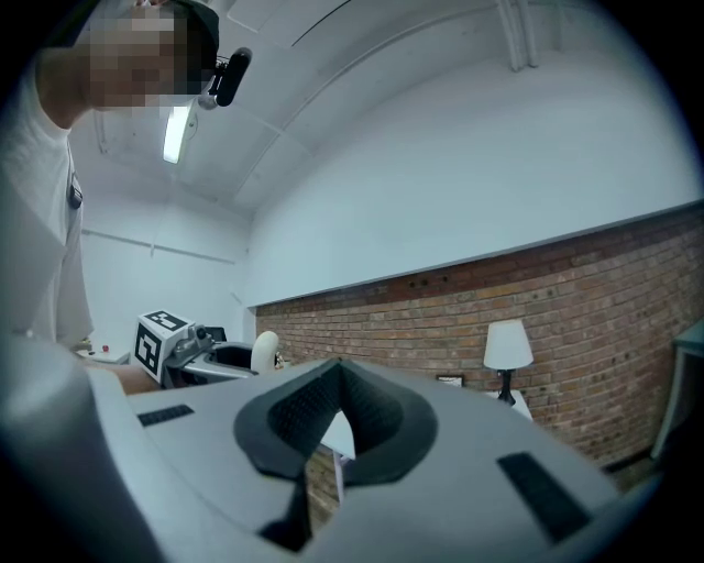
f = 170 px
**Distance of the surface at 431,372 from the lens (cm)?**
79.9 centimeters

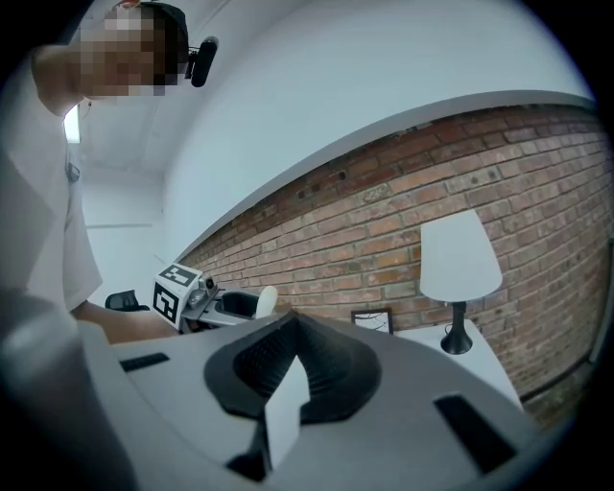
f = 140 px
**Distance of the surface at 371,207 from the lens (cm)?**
47.3 centimeters

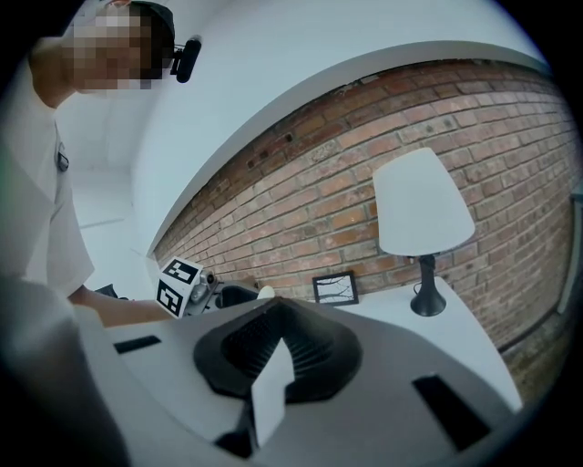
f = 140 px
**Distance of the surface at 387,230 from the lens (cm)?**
24.2 centimeters

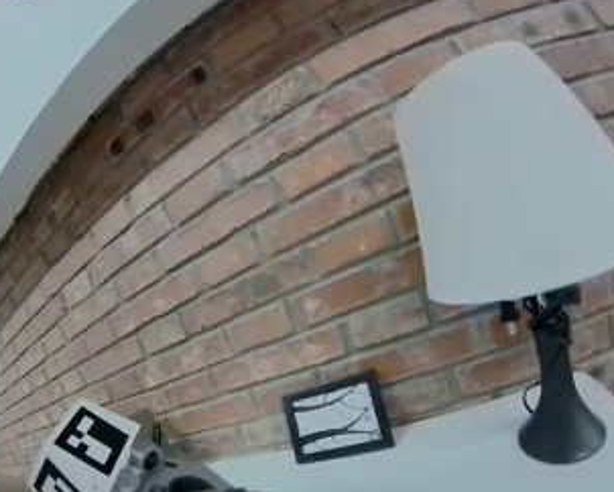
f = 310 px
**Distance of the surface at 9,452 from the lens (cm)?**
73.1 centimeters

